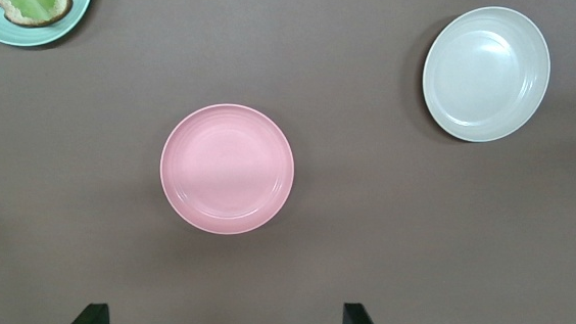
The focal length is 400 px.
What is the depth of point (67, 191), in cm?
60.3
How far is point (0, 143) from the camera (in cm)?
58.3
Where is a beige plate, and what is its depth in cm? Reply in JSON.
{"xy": [486, 73], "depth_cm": 60.0}
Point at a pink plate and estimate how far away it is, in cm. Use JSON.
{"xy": [227, 170], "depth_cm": 60.8}
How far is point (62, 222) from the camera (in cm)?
61.2
